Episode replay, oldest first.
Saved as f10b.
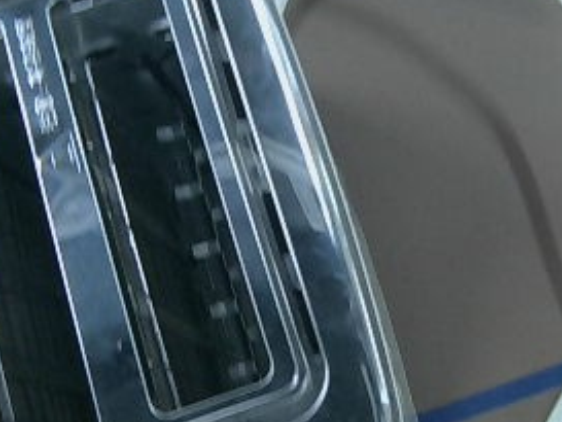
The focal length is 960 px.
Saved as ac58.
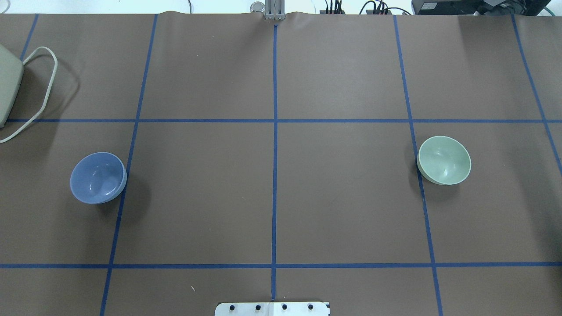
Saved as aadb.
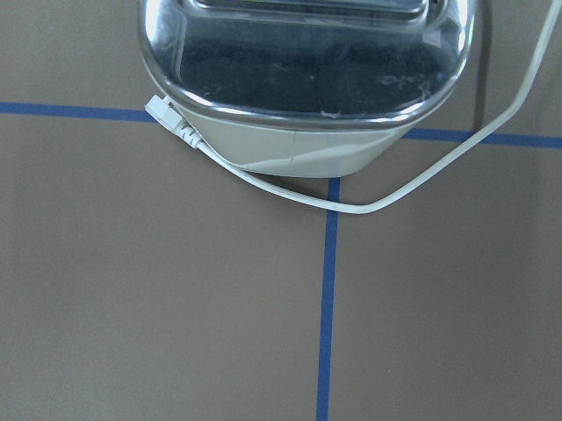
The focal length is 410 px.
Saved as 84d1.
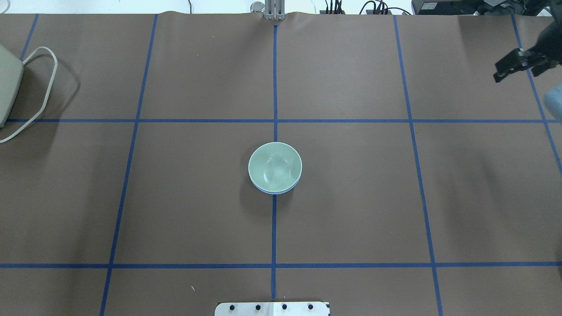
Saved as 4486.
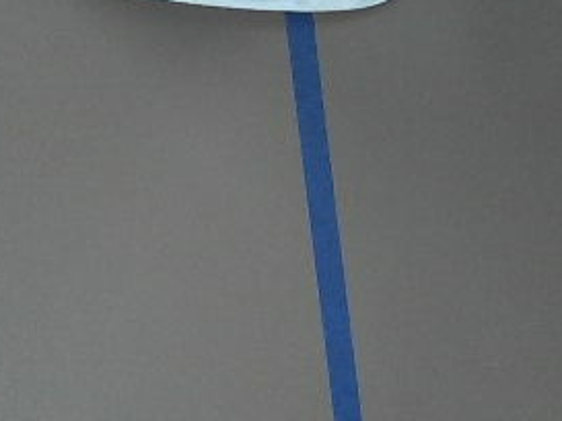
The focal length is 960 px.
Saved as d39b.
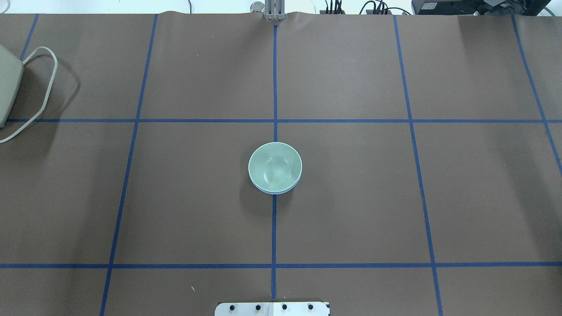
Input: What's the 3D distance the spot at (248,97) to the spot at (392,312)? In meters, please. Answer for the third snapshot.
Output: approximately 0.252 metres
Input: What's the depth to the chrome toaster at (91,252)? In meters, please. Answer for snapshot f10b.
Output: approximately 0.304 metres
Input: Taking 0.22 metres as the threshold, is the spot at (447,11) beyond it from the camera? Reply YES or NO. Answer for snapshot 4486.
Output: YES
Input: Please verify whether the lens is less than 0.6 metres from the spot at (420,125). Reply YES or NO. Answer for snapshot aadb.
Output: YES
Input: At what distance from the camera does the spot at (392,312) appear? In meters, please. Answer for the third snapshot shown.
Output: approximately 0.358 metres
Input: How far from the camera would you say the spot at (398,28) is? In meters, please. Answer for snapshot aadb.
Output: approximately 0.181 metres
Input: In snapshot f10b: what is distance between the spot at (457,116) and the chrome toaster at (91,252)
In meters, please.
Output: approximately 0.246 metres
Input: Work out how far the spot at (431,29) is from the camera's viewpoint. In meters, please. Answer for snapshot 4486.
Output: approximately 0.350 metres
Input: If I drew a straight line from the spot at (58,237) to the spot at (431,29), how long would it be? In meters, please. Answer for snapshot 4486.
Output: approximately 0.157 metres
